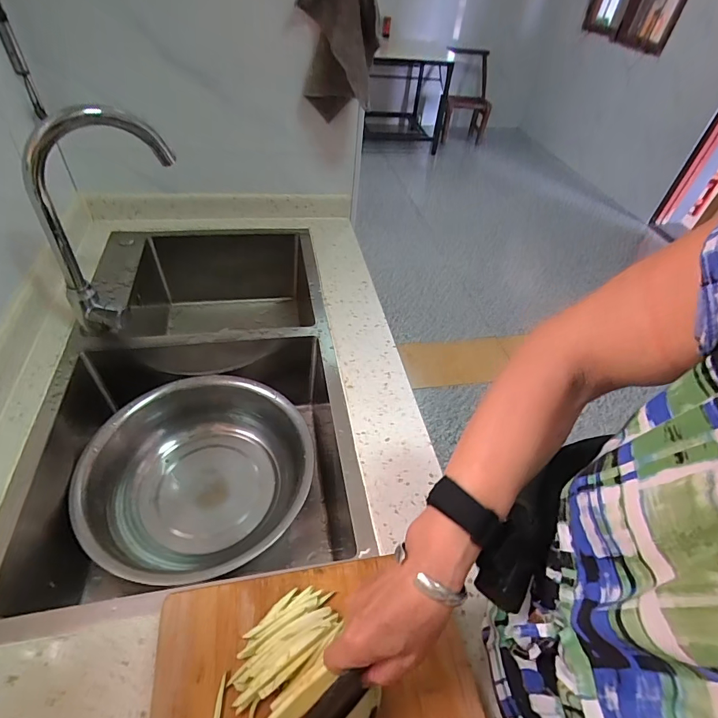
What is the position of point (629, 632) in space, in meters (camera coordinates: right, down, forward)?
(0.140, 0.141, 0.216)

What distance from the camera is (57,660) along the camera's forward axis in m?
0.393

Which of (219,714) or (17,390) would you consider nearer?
(219,714)

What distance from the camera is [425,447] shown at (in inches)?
23.29

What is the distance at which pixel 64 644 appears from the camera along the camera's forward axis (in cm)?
40.2

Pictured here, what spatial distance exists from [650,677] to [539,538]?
0.142m

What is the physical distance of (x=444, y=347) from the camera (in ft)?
6.184

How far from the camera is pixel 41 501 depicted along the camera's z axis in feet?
2.311

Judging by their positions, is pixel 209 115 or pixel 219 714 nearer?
pixel 219 714

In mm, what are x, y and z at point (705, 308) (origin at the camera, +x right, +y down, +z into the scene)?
(184, -27, 221)

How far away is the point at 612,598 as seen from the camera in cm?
24.7

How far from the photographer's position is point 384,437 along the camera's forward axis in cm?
59.7

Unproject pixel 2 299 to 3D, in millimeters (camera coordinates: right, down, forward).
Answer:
(-555, -93, 650)

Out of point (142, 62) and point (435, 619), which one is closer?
point (435, 619)

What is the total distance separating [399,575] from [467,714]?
180mm

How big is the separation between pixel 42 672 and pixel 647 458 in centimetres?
53.5

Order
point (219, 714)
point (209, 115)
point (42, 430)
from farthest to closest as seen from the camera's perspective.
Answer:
1. point (209, 115)
2. point (42, 430)
3. point (219, 714)

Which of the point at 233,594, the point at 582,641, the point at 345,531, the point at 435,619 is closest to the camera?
the point at 582,641

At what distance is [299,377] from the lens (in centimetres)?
90.4

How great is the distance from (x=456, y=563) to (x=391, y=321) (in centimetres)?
161.6

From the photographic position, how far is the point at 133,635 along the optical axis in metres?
0.409

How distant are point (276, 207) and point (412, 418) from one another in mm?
657

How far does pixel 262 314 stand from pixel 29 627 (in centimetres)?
74.6
